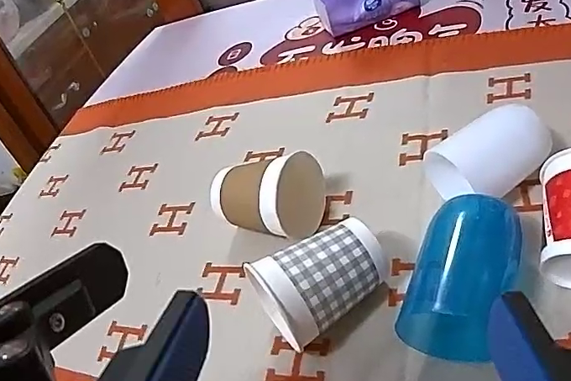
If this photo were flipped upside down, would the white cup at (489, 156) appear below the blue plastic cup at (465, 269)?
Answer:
Yes.
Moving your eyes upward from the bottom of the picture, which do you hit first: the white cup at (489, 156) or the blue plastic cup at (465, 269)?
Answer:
The blue plastic cup.
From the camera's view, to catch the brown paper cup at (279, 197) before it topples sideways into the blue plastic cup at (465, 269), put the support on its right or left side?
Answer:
Right.
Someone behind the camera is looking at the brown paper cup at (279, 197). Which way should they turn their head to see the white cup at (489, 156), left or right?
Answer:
Right.
